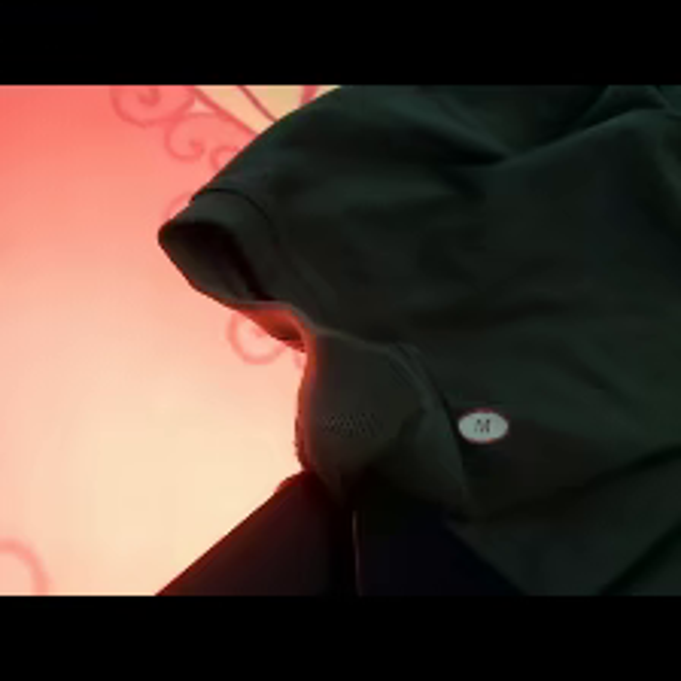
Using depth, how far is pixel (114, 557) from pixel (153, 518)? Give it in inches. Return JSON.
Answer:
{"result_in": 0.8}
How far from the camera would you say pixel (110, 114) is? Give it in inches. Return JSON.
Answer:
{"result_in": 12.7}
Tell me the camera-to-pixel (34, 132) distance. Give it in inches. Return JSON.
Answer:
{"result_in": 12.2}
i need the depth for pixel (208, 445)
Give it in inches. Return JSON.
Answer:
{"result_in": 11.5}
